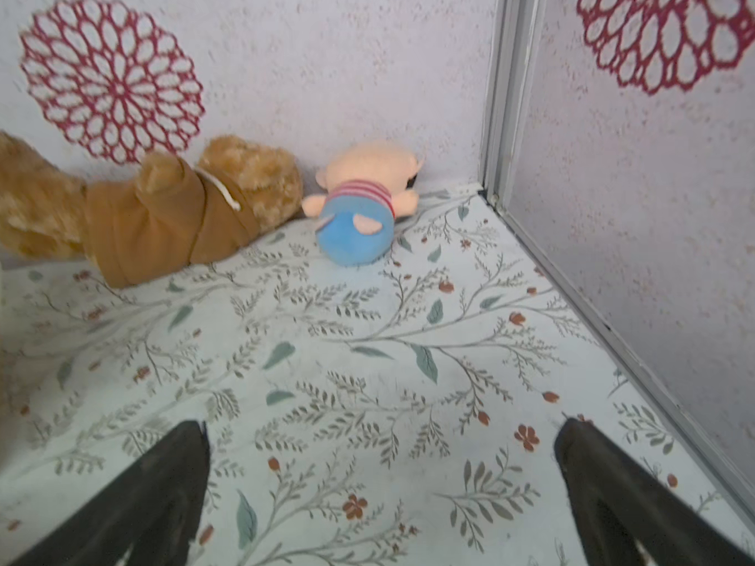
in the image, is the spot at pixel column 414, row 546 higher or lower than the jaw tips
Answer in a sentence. The spot at pixel column 414, row 546 is lower in the image.
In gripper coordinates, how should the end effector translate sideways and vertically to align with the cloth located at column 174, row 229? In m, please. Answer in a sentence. Go 0.214 m to the left and 0.075 m down.
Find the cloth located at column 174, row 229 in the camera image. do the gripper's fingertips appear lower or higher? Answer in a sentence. In the camera image, the gripper's fingertips appear lower than the cloth located at column 174, row 229.
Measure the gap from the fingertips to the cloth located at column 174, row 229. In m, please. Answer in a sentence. Distance is 0.352 m.
